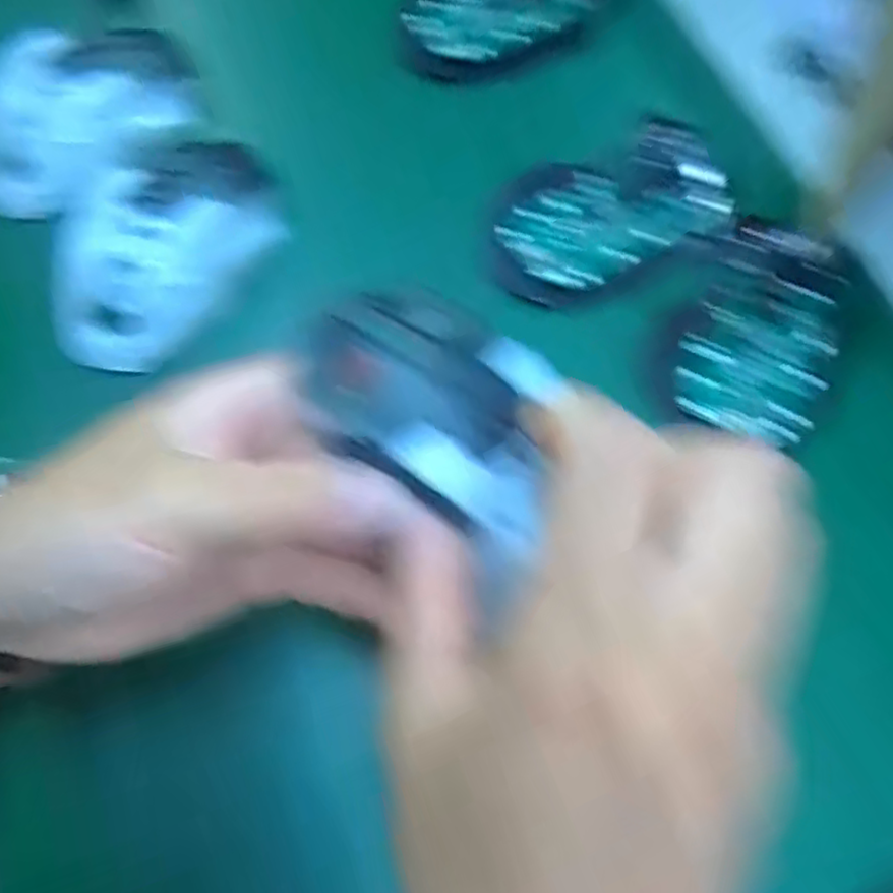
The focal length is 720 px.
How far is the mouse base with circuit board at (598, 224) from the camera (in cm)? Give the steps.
Edges: (496, 273), (724, 171)
True size ≈ 11.2 cm
Size in the image = √((724 − 496)² + (273 − 171)²) = 250 px
Distance from the camera = focal length × true size ÷ size in the image = 720 × 11.2 ÷ 250 = 32.3 cm
